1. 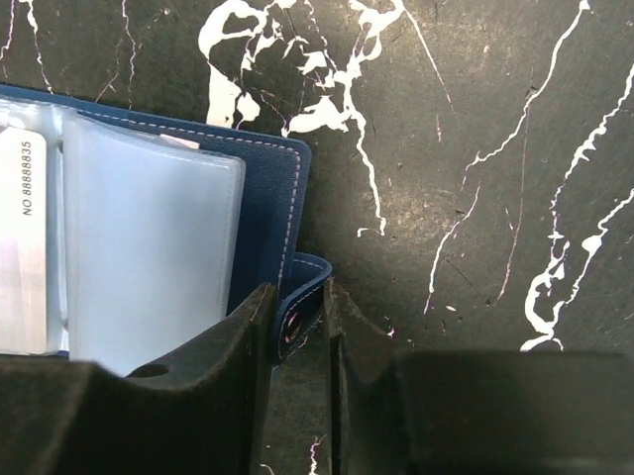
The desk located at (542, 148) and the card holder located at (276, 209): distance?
9.3 cm
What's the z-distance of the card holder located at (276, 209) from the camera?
14.7 cm
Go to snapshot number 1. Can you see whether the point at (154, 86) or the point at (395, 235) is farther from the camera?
The point at (395, 235)
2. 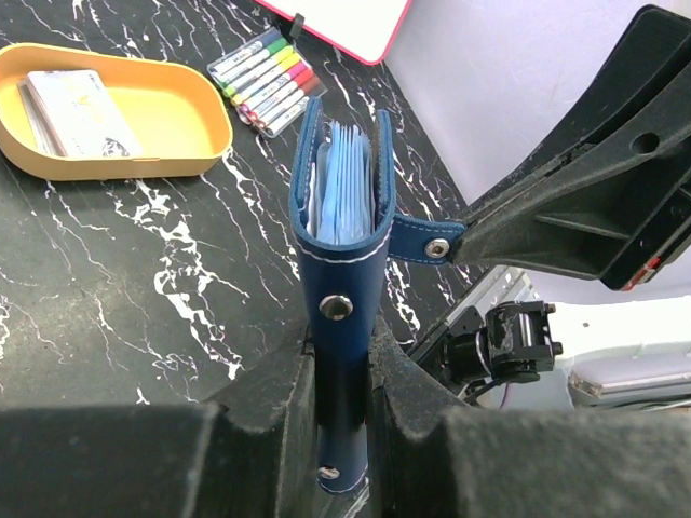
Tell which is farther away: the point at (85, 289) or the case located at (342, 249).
The point at (85, 289)
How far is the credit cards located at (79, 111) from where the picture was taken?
38.4 cm
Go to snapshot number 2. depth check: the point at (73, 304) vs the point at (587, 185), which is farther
The point at (73, 304)
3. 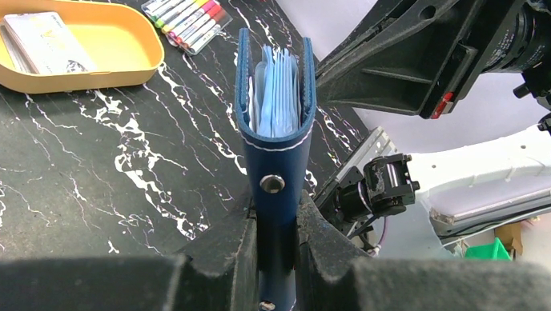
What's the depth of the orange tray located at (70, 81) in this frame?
37.9 cm
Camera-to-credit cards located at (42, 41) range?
37.9 cm
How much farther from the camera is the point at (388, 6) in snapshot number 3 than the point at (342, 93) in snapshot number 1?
6.3 cm
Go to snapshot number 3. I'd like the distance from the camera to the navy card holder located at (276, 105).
10.0 cm
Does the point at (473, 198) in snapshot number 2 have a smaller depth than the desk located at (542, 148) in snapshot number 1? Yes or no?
No
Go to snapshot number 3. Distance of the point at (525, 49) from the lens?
23.5 cm
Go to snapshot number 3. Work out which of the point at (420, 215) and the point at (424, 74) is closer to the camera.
The point at (424, 74)
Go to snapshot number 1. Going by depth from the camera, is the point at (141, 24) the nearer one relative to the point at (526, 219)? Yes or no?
Yes
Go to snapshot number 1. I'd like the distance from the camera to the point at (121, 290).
14.3 cm
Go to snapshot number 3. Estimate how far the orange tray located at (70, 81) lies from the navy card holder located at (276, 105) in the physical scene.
36.4 cm
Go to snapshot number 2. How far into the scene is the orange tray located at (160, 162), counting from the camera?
40.3 cm
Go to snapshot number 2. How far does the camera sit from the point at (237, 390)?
8.6 cm
